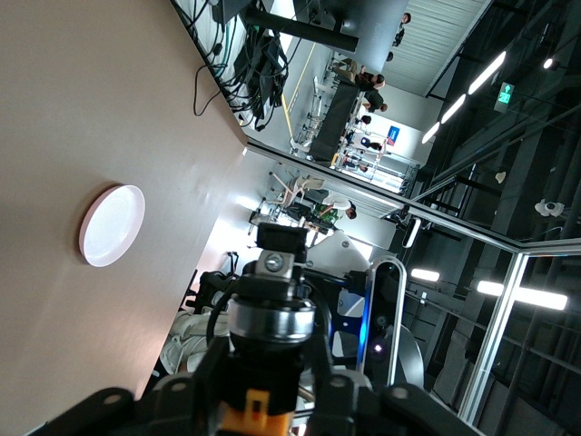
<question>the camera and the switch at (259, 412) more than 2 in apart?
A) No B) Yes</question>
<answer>B) Yes</answer>
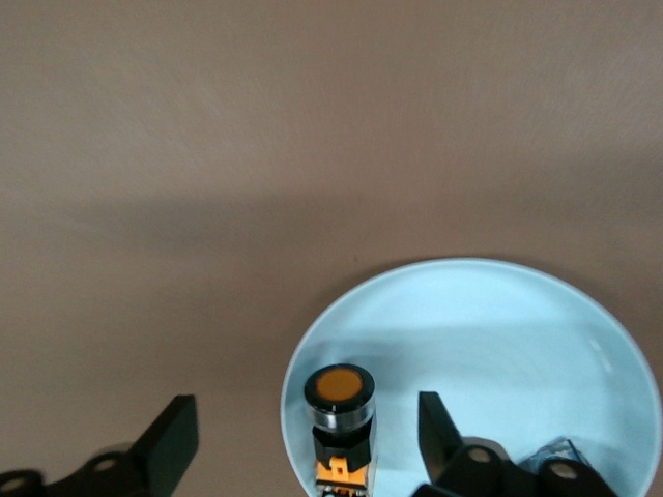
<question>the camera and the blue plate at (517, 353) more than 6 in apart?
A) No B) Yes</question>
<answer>B) Yes</answer>
